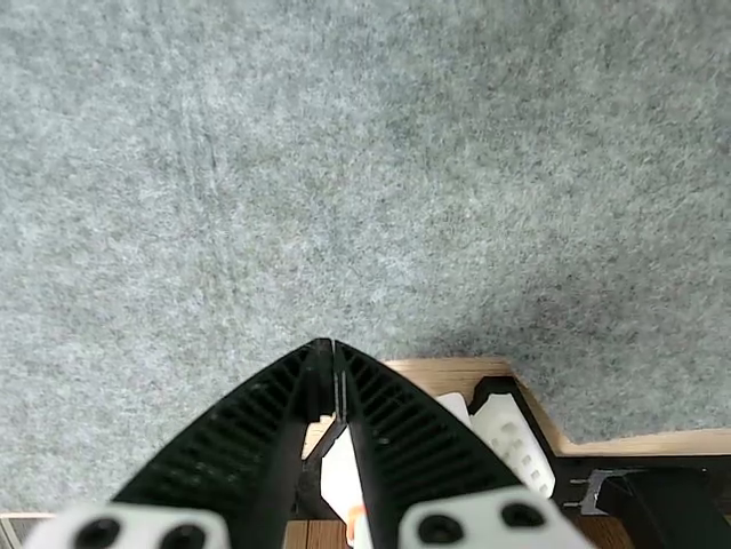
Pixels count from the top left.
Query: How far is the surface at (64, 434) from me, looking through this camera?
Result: It's 9.6 in away.
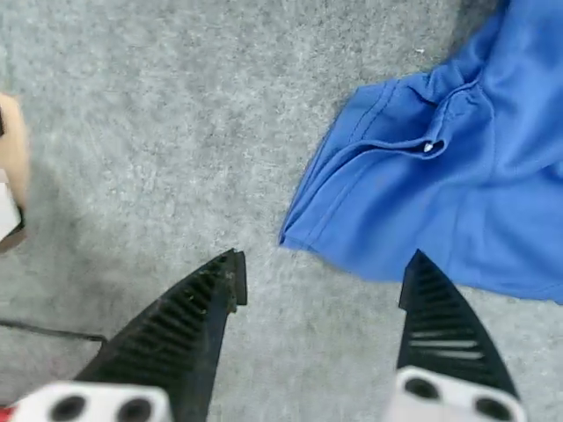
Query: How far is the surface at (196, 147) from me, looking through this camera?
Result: It's 8.3 in away.
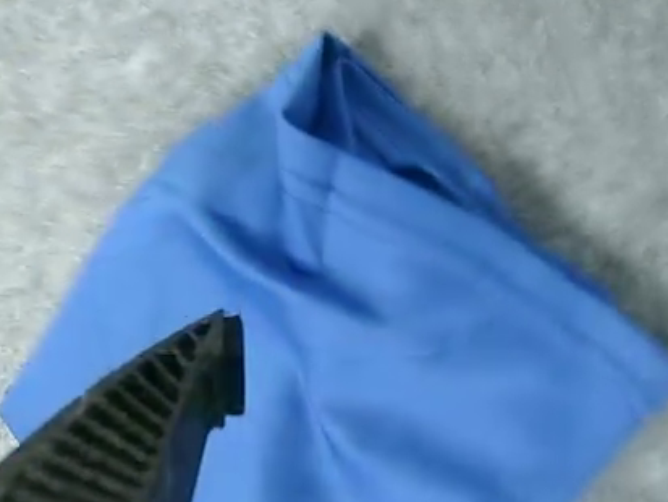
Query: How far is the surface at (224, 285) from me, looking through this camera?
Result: It's 9.5 in away.
